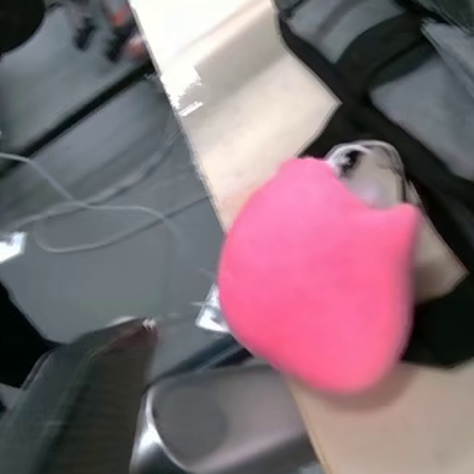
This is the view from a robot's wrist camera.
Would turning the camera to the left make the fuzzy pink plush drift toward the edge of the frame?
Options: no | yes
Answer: yes
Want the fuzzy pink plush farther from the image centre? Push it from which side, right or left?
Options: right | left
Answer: left
